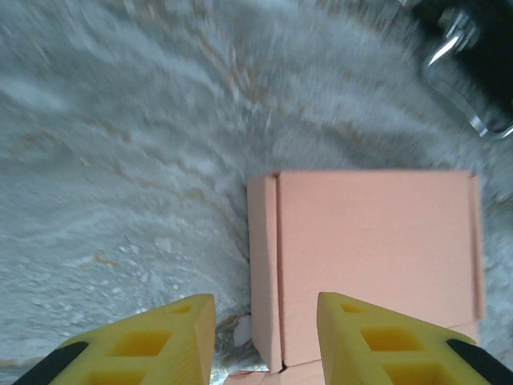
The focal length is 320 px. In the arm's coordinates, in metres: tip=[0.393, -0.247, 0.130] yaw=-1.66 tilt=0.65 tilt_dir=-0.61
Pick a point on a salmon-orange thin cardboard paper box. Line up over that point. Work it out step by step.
Salmon-orange thin cardboard paper box: pixel (389, 240)
Spot straight below the gripper: (204, 269)
Error right in the picture: about 0.102 m
Error up in the picture: about 0.017 m
Picture right, in the arm's axes = (cos(yaw), sin(yaw)) = (cos(-1.66), sin(-1.66)) = (-0.089, -0.996)
Picture up, in the arm's axes = (-sin(yaw), cos(yaw)) = (0.996, -0.089)
Move = error right * picture right + error up * picture up = 0.102 * (-0.089, -0.996) + 0.017 * (0.996, -0.089) = (0.008, -0.103) m
New position = tip + move = (0.393, -0.247) + (0.008, -0.103) = (0.401, -0.350) m
Length of the move = sqrt(0.008^2 + (-0.103)^2) = 0.103 m
Lined up to begin with (within 0.02 m)? 0.103 >= 0.02, so no
